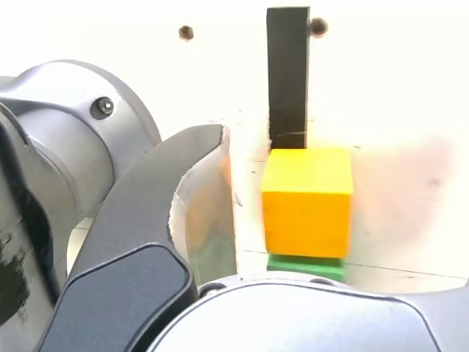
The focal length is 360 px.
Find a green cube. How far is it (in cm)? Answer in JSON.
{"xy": [305, 264], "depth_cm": 18.8}
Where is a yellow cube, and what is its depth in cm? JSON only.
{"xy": [308, 202], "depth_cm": 16.6}
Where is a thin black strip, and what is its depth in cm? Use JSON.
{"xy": [287, 74], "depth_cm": 18.0}
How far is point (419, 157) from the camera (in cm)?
18.4
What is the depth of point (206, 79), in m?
0.192
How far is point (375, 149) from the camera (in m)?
0.187
